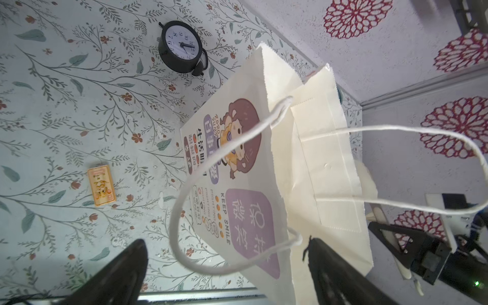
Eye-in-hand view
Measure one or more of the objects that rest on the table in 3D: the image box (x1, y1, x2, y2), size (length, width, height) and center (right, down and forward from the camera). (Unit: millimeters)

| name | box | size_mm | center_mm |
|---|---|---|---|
| black alarm clock | [158, 21, 208, 76] | [110, 91, 42] | [-128, -207, 365] |

